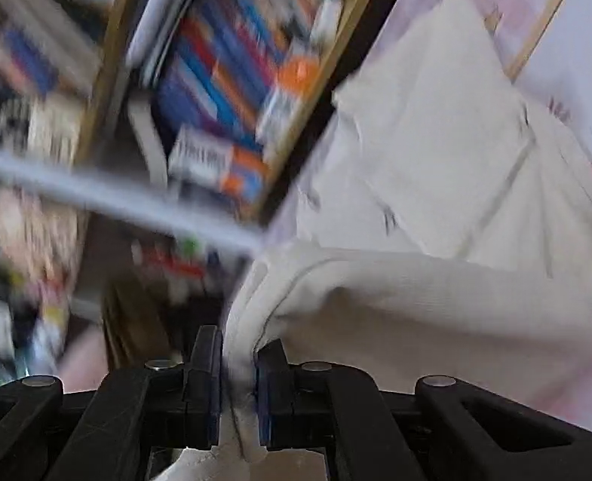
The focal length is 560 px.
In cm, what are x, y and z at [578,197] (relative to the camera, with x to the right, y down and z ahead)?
(14.4, -2.0, 25.8)

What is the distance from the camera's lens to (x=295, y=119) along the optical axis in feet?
2.553

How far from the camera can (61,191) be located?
0.850 m

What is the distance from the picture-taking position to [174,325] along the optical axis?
1.027 meters

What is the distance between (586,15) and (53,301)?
1072 mm

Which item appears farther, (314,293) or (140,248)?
(140,248)

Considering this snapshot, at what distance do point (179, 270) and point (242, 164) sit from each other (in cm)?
28.3

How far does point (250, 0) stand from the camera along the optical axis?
28.45 inches

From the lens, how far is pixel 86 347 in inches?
41.19

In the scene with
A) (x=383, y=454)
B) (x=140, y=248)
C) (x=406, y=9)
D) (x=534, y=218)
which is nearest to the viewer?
(x=383, y=454)

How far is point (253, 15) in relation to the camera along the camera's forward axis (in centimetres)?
73.7

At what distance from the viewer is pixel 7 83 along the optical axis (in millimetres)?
734

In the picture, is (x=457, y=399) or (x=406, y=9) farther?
(x=406, y=9)

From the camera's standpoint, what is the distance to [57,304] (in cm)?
108.7

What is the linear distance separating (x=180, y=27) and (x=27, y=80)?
0.238m

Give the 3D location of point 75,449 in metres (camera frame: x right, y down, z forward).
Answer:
(-0.028, 0.028, 0.065)

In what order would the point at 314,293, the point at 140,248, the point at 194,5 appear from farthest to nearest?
the point at 140,248, the point at 194,5, the point at 314,293

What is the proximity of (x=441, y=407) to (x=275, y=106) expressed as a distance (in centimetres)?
73.0

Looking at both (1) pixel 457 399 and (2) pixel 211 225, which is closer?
(1) pixel 457 399

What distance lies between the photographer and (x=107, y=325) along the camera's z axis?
938mm

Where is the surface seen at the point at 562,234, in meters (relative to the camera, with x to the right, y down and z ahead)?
(0.137, -0.001, 0.262)

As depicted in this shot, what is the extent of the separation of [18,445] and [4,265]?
1.118 m

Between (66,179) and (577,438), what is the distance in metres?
0.888
